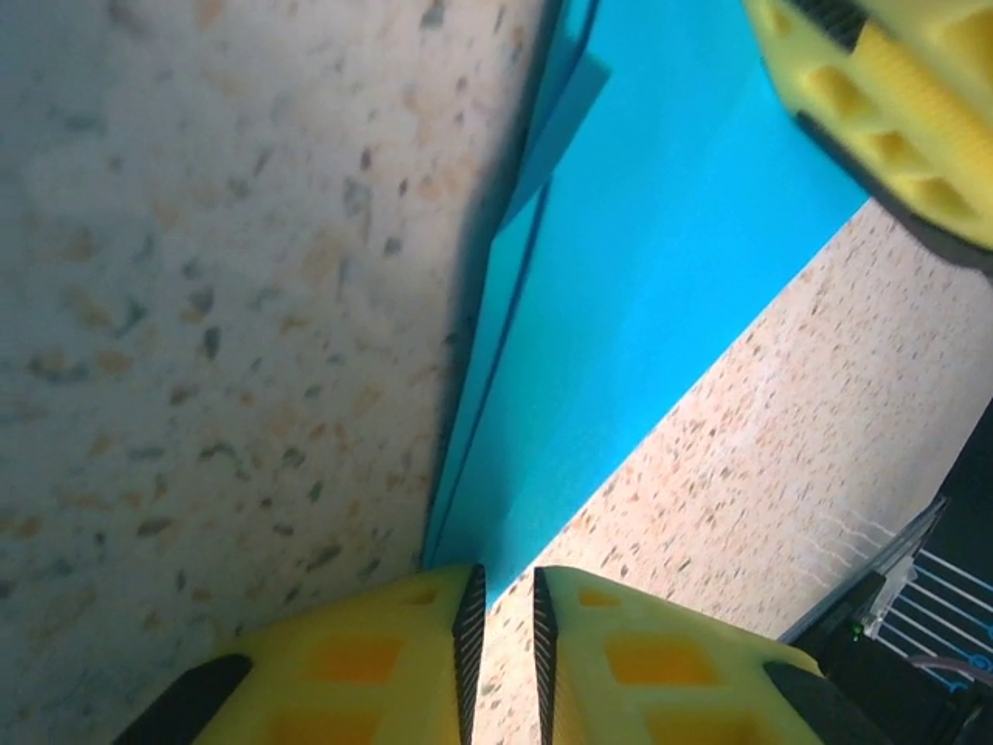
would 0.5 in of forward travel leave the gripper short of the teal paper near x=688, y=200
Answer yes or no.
Yes.
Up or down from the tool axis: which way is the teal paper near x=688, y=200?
up
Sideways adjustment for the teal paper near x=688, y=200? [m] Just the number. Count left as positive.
-0.027
